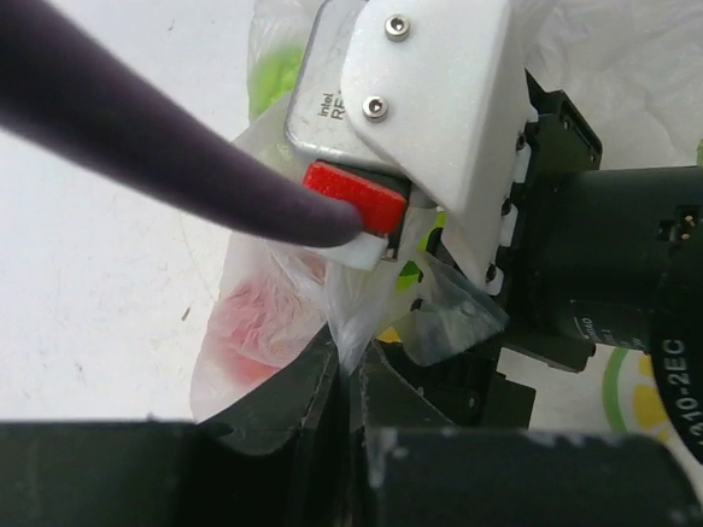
(1) depth from camera for the surface at (76, 218)
(in centimeters)
Solution: 45.8 cm
(2) Any idea how far the surface at (76, 218) is from the surface at (464, 28)? (in centimeters)
Solution: 43.5 cm
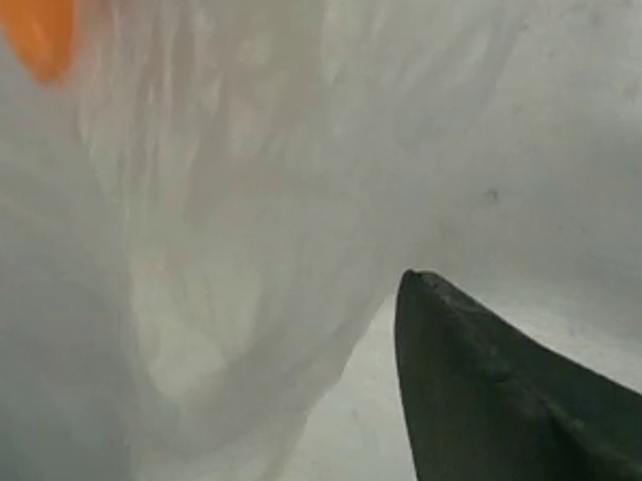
(3) depth from camera for the surface at (101, 370)
(in centimeters)
Solution: 24.5 cm
(4) Any idea how far the surface at (424, 226) is from the surface at (413, 361)? (in centimeters)
Solution: 9.3 cm
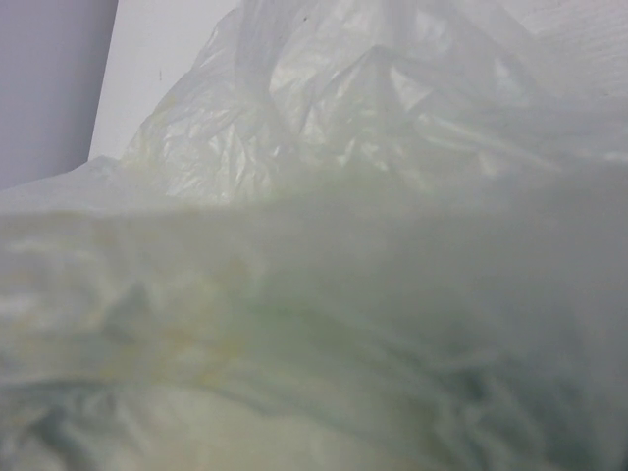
(5) depth from camera for the surface at (469, 265)
(in centimeters)
Solution: 16.0 cm
(6) Any idea how far the surface at (98, 139) is from the surface at (29, 33)? (in centimeters)
Solution: 18.0 cm
